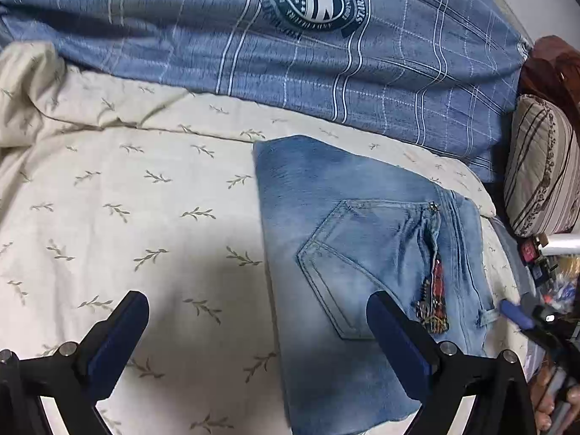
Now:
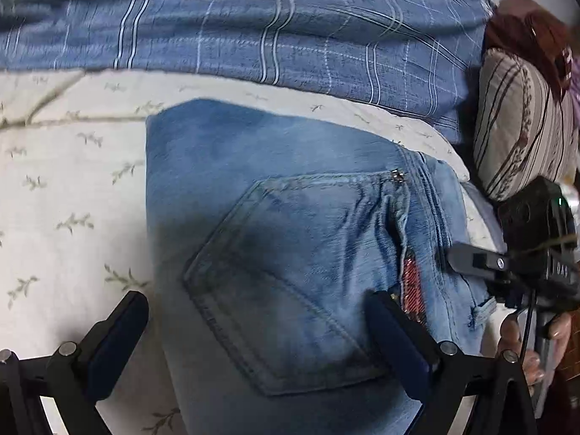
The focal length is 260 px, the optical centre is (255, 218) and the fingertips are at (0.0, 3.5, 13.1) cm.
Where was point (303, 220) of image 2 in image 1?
[372, 228]
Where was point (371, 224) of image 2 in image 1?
[415, 235]
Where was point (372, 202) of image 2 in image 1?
[415, 222]
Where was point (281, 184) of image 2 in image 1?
[358, 204]
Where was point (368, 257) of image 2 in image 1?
[413, 255]
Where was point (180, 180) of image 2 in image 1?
[290, 193]
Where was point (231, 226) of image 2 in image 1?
[327, 227]
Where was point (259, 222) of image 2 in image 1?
[344, 226]
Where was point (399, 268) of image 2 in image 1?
[431, 265]
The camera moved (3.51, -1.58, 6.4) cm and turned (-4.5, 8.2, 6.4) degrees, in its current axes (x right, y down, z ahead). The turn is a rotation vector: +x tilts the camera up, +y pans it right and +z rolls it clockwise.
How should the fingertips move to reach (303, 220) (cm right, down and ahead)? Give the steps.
Same point in image 1: (372, 228)
Lens distortion: too large to triangulate
Estimated depth ≈ 12.1 cm
Right of the camera = (x - centre x) * depth / focal length = (303 - 255) * 12.1 / 260 = 2.2 cm
Down from the camera = (y - centre y) * depth / focal length = (220 - 218) * 12.1 / 260 = 0.1 cm
Offset = (right, down, depth) - fingertips = (2.2, 0.1, 12.1) - (0.0, 3.5, 13.1) = (2.2, -3.4, -1.0) cm
Would the fingertips close on that exact spot? no
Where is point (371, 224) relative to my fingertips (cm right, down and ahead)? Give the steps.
Same point in image 1: (415, 235)
Lens distortion: too large to triangulate
Estimated depth ≈ 12.1 cm
Right of the camera ≈ 5.8 cm
Down from the camera ≈ 0.3 cm
Offset = (right, down, depth) - fingertips = (5.8, 0.3, 12.1) - (0.0, 3.5, 13.1) = (5.8, -3.2, -1.0) cm
Would the fingertips close on that exact spot? no
